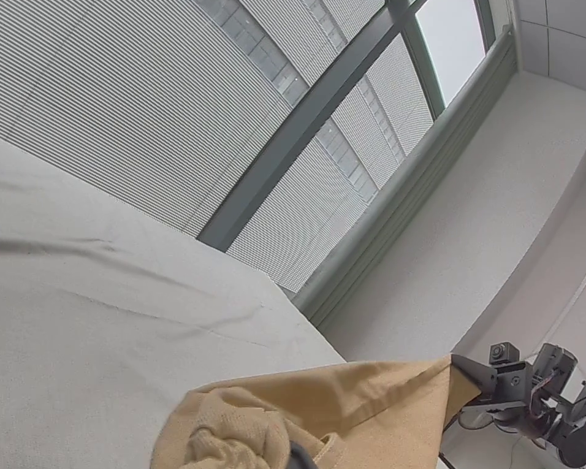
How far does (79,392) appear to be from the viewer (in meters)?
0.278

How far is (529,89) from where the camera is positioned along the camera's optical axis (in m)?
2.167

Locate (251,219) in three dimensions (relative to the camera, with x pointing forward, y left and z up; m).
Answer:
(1.574, 0.207, 0.078)

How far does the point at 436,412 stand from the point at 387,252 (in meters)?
2.101

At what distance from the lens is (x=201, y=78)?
118.9 centimetres

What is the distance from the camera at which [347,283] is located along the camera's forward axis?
2126mm

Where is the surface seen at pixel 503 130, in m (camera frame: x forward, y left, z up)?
(2.161, -1.588, 0.815)

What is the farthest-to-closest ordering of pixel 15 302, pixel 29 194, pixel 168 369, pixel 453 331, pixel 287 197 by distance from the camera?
pixel 453 331
pixel 287 197
pixel 29 194
pixel 168 369
pixel 15 302

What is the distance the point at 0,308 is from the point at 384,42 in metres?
1.814

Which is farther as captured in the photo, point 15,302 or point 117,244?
point 117,244

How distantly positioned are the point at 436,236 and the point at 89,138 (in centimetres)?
207.9

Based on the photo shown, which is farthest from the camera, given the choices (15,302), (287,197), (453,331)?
(453,331)

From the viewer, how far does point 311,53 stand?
1.450 meters

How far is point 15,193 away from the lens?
52.3cm

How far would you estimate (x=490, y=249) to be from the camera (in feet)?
6.283

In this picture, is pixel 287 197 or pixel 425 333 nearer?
pixel 287 197

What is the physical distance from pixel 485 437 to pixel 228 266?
2.374 meters

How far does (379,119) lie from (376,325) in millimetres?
1305

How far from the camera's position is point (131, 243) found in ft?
2.489

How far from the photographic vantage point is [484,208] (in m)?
2.035

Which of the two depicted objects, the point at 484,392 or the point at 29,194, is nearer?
the point at 484,392

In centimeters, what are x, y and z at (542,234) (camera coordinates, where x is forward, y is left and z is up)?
(192.4, -173.8, 4.8)

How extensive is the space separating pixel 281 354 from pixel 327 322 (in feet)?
4.676
